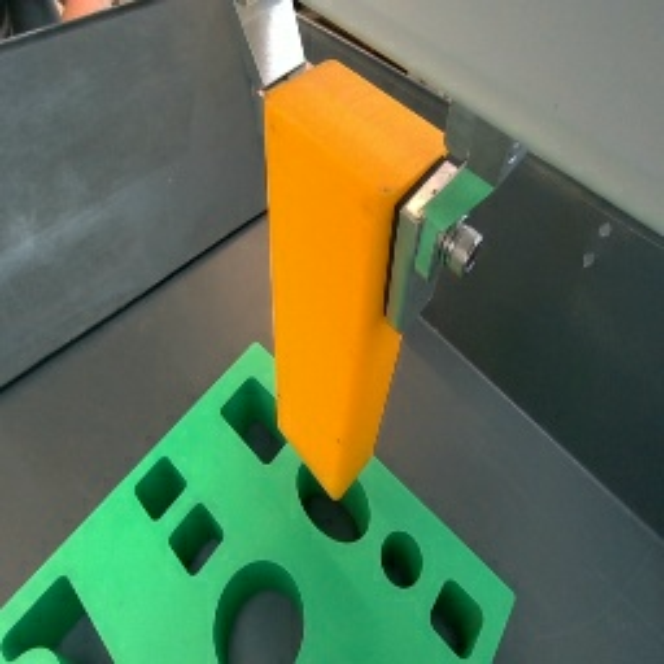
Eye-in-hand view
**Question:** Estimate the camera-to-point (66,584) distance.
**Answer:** 25.0 centimetres

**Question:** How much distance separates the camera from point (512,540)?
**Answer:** 31.2 centimetres

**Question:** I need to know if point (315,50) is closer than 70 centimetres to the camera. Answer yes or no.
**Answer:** yes

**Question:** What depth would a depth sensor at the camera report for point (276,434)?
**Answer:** 34.5 centimetres

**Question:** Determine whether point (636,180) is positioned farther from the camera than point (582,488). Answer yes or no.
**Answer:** no

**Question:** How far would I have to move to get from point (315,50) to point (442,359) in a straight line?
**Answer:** 27.9 centimetres

